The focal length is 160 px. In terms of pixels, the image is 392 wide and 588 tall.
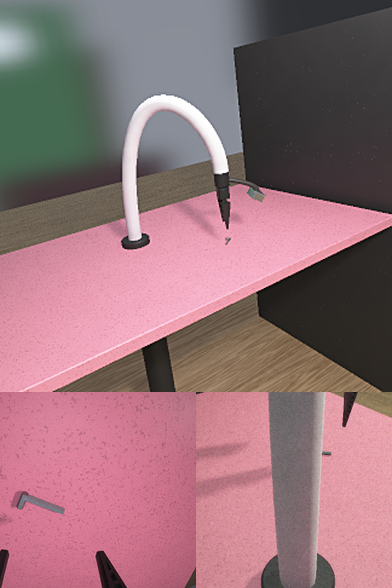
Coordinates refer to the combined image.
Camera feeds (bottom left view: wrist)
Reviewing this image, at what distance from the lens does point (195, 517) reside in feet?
0.720

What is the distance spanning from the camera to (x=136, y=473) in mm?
152

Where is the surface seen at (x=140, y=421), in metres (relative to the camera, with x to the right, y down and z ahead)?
(0.038, -0.057, 0.126)

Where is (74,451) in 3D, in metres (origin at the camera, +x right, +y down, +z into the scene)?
(-0.018, -0.031, 0.126)

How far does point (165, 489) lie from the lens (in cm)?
17.2

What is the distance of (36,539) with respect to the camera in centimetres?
16.8

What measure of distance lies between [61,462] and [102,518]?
7.6cm

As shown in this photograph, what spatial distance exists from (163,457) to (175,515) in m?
0.090

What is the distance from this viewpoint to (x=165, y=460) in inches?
6.02

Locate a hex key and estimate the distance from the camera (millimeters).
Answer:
[38,502], 136 millimeters

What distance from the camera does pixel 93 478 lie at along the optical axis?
0.470 ft

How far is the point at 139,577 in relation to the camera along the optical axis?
0.915 ft

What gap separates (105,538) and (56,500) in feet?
0.269

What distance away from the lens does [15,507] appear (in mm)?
140

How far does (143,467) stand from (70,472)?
0.069 metres
